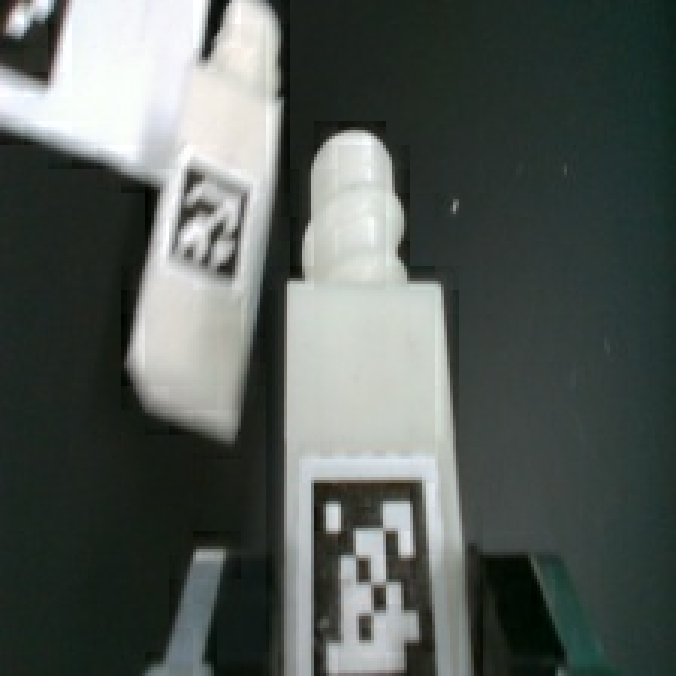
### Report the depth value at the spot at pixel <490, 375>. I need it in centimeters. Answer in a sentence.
Measured from the camera, the spot at pixel <490, 375> is 19.3 cm away.

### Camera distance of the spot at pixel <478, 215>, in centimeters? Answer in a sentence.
From the lens, the spot at pixel <478, 215> is about 20.4 cm away.

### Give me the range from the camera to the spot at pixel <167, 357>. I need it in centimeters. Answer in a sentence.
The spot at pixel <167, 357> lies at roughly 13.7 cm from the camera.

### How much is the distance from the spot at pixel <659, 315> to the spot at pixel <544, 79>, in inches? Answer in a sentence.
As the crow flies, the spot at pixel <659, 315> to the spot at pixel <544, 79> is 3.1 in.

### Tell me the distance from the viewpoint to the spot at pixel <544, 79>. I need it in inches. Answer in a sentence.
The z-distance from the camera to the spot at pixel <544, 79> is 8.8 in.

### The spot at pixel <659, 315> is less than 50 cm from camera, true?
yes

